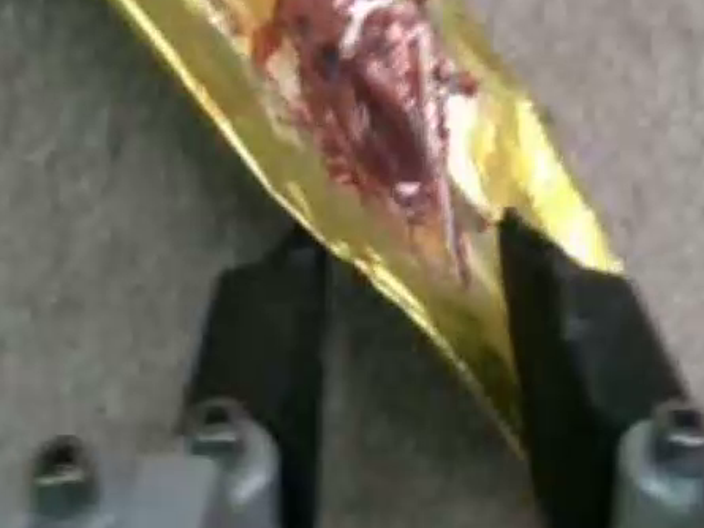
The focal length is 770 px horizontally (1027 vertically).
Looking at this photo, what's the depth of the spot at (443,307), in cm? approx. 12.7cm
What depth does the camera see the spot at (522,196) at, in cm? approx. 13.1cm
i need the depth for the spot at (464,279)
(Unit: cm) approx. 12.6cm
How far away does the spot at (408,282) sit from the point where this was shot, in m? approx. 0.125m
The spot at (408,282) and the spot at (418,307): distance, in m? approx. 0.004m
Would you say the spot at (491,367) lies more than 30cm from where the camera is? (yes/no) no
